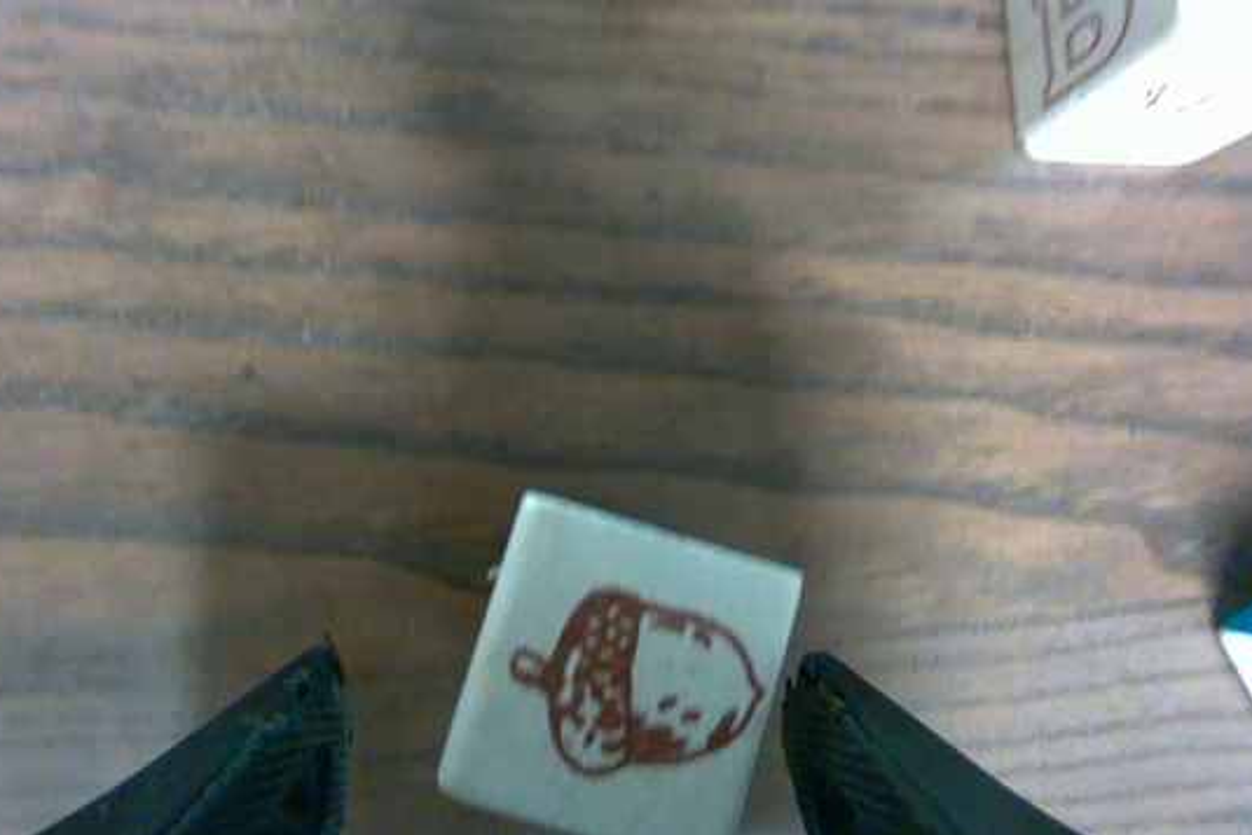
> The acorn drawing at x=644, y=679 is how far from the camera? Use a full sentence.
The camera sees the acorn drawing at x=644, y=679 at a depth of 7.7 cm.
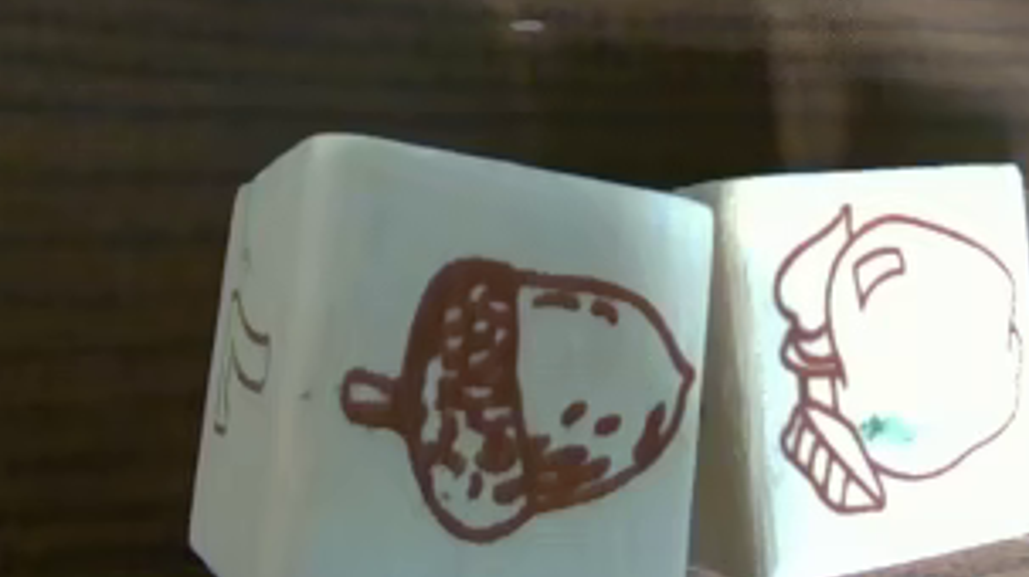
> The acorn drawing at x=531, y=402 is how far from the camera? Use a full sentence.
The camera sees the acorn drawing at x=531, y=402 at a depth of 7.3 cm.
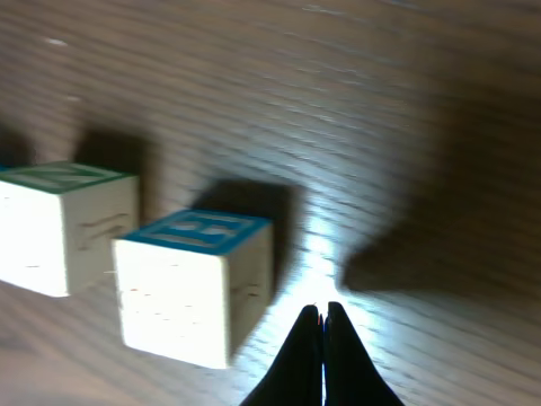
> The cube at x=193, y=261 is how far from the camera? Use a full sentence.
The camera sees the cube at x=193, y=261 at a depth of 8.4 cm.
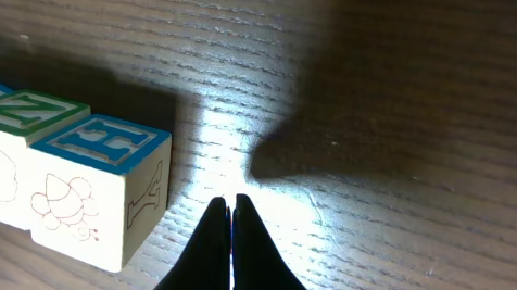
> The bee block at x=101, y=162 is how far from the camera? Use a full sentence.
The camera sees the bee block at x=101, y=162 at a depth of 8.9 cm.
